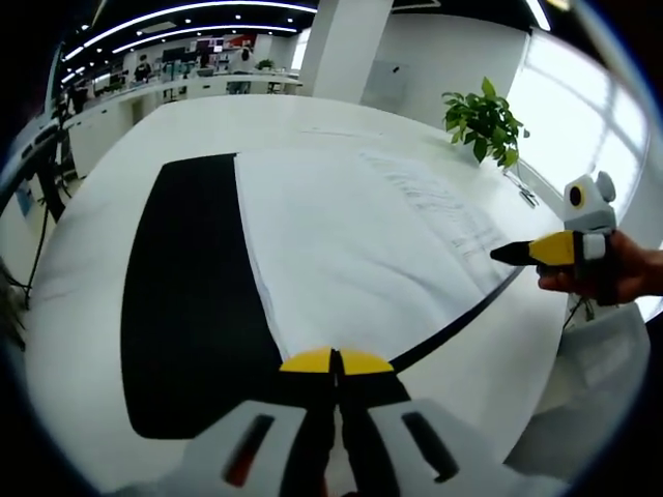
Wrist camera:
Q1. What's the range from the camera to the black cover at [188, 312] in inches? No need to be exact. Return JSON.
A1. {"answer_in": 5}

Q2. Is the camera closer to the potted plant at [482, 118] than to the point at [258, 206]? Return JSON.
A2. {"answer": false}

Q3. How much extra depth does the point at [288, 173] have over the point at [175, 303] in inches? No need to be exact. Return JSON.
A3. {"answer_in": 5}

Q4. Camera distance of the point at [238, 184] in inches? No need to be exact. Return JSON.
A4. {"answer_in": 9}

Q5. Find the depth of the point at [197, 265]. Report lengths in inches. No need to be exact. Return JSON.
A5. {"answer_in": 6}

Q6. depth of the point at [338, 217]
Report lengths in inches. No need to be exact. Return JSON.
A6. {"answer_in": 8}

Q7. How far is the point at [432, 213] from me, looking through this camera in inches? No need to be exact. Return JSON.
A7. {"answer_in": 10}

